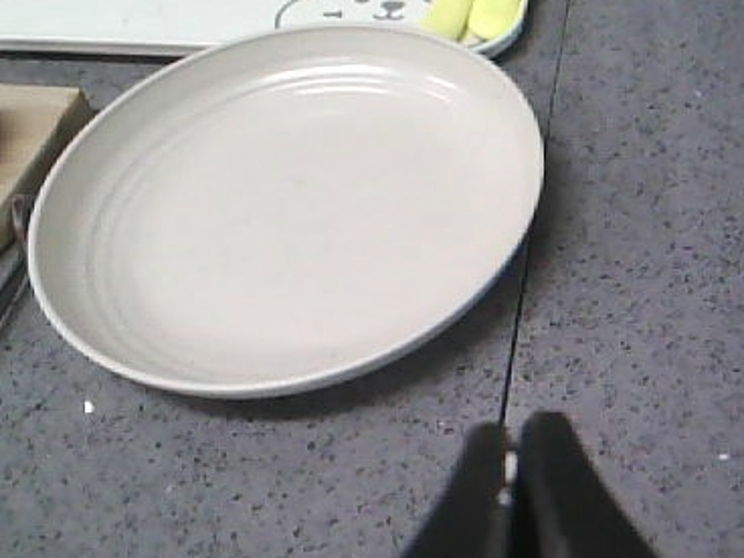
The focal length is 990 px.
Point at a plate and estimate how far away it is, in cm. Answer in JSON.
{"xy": [290, 205], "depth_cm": 41.3}
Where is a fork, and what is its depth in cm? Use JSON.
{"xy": [498, 3], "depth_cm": 47.8}
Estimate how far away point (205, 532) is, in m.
0.32
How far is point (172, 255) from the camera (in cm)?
39.9
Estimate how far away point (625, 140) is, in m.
0.42
